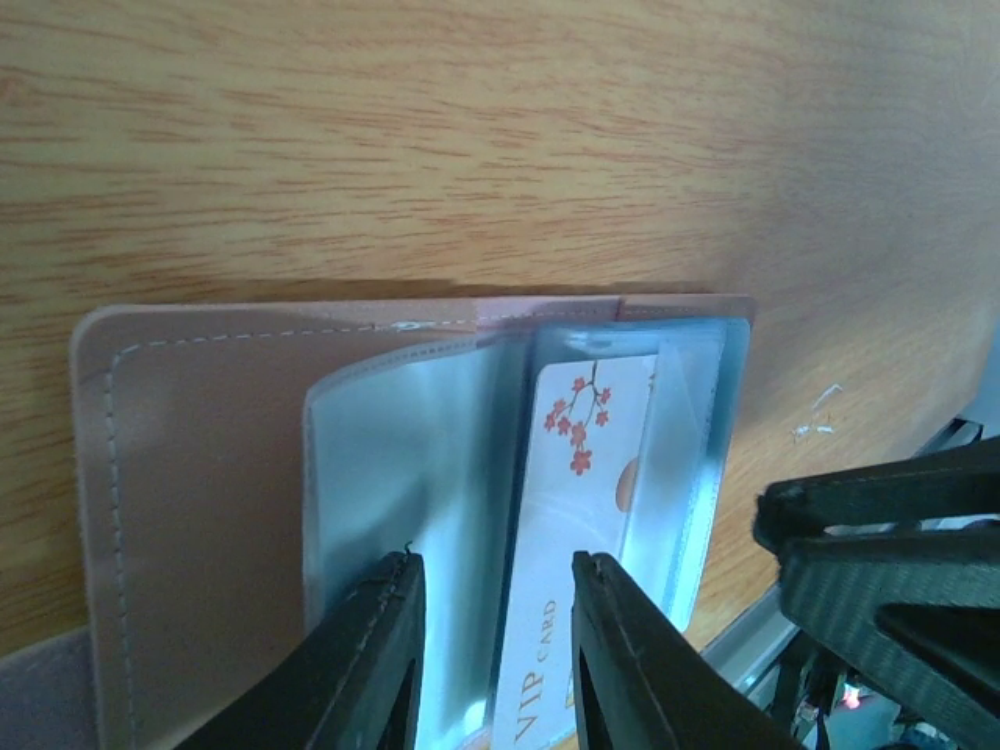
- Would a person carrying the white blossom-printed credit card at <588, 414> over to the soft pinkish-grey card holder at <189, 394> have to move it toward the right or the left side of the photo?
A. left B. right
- A.
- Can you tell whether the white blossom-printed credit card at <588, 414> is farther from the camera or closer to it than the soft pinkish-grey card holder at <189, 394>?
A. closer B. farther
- B.
